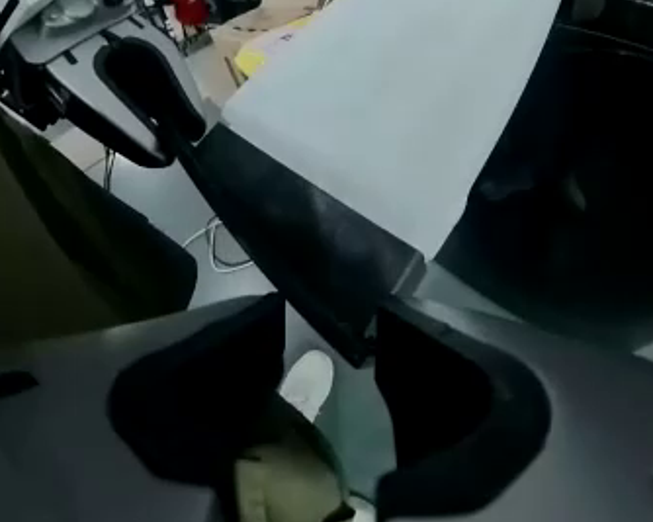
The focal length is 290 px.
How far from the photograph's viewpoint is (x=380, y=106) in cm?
15.1

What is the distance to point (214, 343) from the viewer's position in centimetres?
7.2

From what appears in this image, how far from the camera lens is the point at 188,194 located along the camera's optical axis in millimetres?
1276

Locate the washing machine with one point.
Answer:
[648, 153]

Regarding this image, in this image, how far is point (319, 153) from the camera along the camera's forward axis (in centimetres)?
15.8

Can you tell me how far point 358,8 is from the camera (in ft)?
0.58

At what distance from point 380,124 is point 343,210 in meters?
0.05

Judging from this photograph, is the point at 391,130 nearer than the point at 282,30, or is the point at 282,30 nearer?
the point at 391,130

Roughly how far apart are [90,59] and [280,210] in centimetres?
16.1

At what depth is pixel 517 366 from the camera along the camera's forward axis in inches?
2.23

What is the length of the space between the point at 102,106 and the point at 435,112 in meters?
0.20

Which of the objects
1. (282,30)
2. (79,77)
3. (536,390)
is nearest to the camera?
(536,390)

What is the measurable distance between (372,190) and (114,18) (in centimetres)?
22.1

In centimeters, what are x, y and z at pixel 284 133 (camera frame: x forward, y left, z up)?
(17.0, 2.7, 7.8)

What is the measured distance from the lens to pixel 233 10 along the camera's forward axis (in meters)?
2.09

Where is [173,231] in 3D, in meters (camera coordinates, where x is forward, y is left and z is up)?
(1.216, 0.666, 0.097)

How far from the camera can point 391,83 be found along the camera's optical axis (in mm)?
152

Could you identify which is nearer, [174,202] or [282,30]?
[282,30]
